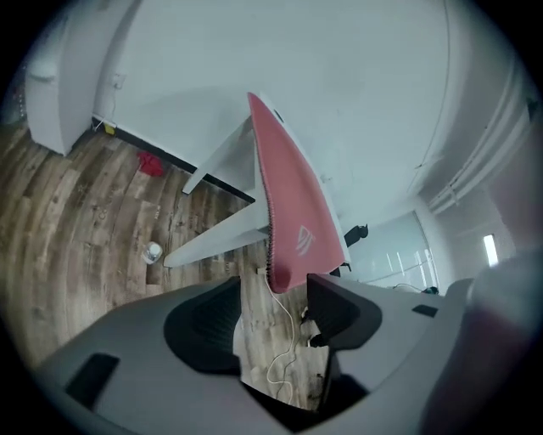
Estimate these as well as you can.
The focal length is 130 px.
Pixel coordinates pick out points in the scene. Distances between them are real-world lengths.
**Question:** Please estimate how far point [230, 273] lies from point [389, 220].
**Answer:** ~290 centimeters

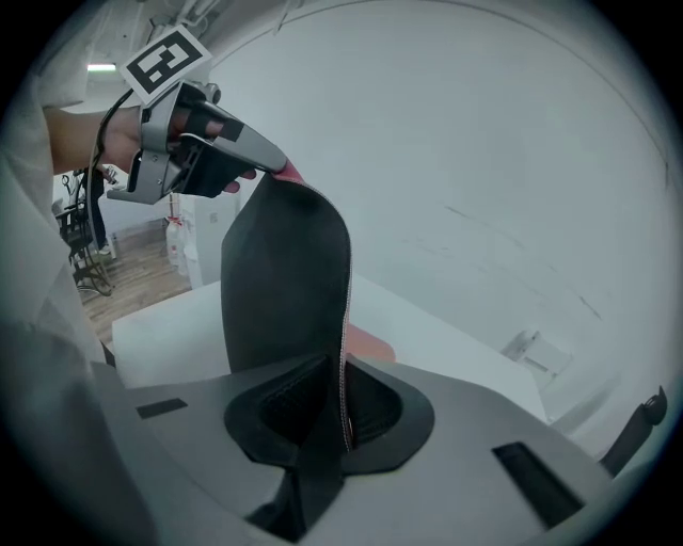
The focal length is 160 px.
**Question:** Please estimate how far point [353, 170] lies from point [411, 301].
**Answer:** ~57 centimeters

